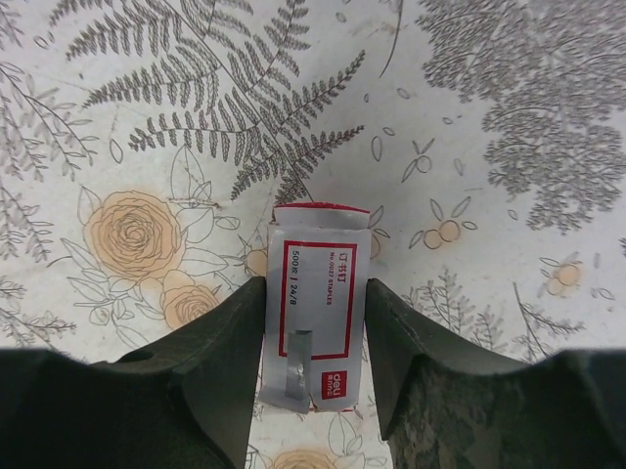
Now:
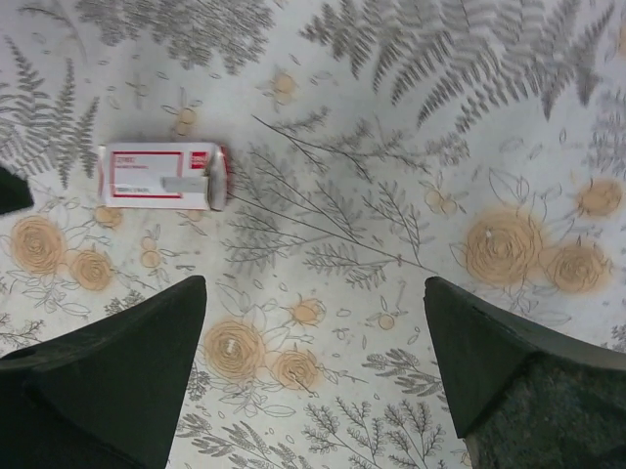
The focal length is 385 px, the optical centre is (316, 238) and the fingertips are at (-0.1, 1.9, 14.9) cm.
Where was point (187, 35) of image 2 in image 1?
[520, 146]
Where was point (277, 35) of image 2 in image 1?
[603, 224]
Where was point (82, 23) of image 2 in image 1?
[415, 25]
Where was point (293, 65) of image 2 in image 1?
[590, 265]
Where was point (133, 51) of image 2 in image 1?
[449, 111]
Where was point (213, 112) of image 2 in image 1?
[478, 249]
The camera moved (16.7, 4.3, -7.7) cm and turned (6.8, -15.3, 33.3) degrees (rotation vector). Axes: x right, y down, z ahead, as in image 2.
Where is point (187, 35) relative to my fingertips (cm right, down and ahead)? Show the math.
In image 1: (520, 146)
Lens distortion: small
With the camera's turn undone = (520, 146) rotated by (-6.8, 15.3, -33.3) degrees = (568, 40)
Disparity in x = 568 - 187 = 381 px
Pixels from centre = 568 - 316 = 252 px
Depth = (focal length × move right - pixels from centre × move ahead) / disparity = (385 × 16.7 - 252 × (-7.7)) / 381 = (6429.5 - (-1940.4)) / 381 = 8369.9 / 381 = 22.0 cm
Right of the camera ≈ -7.5 cm
Down from the camera ≈ -11.8 cm
From the fingertips = (right, down, depth) - fingertips = (-7.5, -11.8, 22.0) - (-0.1, 1.9, 14.9) = (-7.4, -13.7, 7.1) cm
If I closed now, would that point be between the fingertips? no
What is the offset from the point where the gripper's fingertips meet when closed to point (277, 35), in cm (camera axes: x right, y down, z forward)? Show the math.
In image 1: (603, 224)
Lens distortion: small
With the camera's turn undone = (603, 224) rotated by (-6.8, 15.3, -33.3) degrees = (728, 42)
Disparity in x = 728 - 277 = 451 px
Pixels from centre = 728 - 316 = 412 px
Depth = (focal length × move right - pixels from centre × move ahead) / disparity = (385 × 16.7 - 412 × (-7.7)) / 451 = (6429.5 - (-3172.4)) / 451 = 9601.9 / 451 = 21.3 cm
Right of the camera ≈ -2.2 cm
Down from the camera ≈ -11.4 cm
From the fingertips = (right, down, depth) - fingertips = (-2.2, -11.4, 21.3) - (-0.1, 1.9, 14.9) = (-2.1, -13.3, 6.4) cm
If I closed now, would that point be between the fingertips? no
